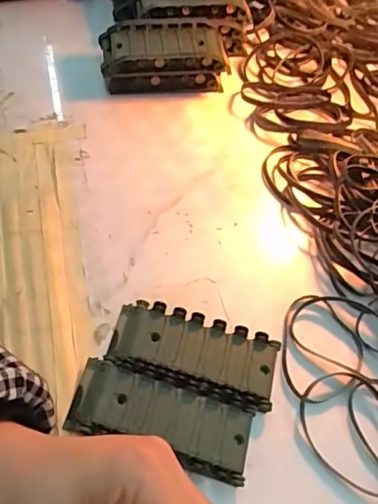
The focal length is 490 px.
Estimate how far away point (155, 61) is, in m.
0.390
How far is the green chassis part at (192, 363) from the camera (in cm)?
29.1
